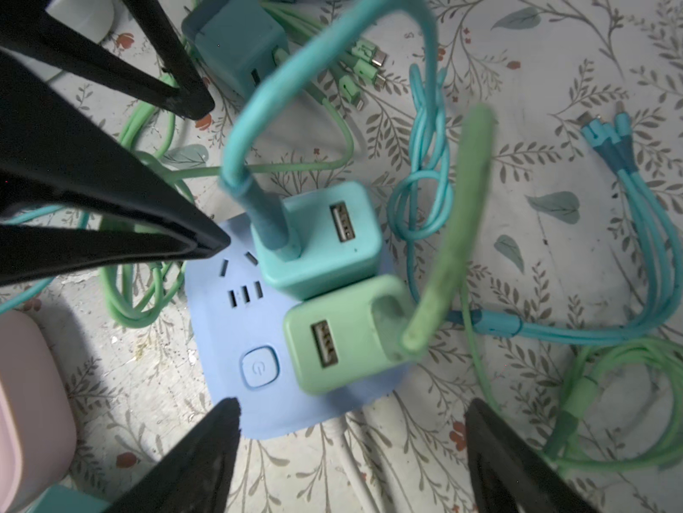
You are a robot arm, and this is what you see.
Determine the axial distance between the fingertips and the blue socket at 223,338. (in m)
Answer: 0.039 metres
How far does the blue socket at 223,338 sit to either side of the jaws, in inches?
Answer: Left by 2.3 inches
